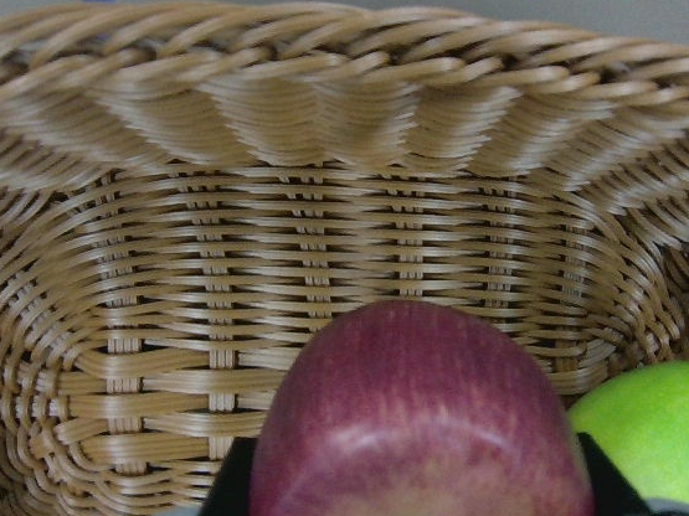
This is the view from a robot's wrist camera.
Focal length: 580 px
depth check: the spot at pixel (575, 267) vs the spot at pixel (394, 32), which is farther spot at pixel (575, 267)
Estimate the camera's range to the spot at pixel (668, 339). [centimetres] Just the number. 20.9
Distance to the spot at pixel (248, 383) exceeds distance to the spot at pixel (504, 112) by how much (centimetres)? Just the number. 4.9
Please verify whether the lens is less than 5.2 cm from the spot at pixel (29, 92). no
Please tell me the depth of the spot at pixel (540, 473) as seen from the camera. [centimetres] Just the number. 12.1
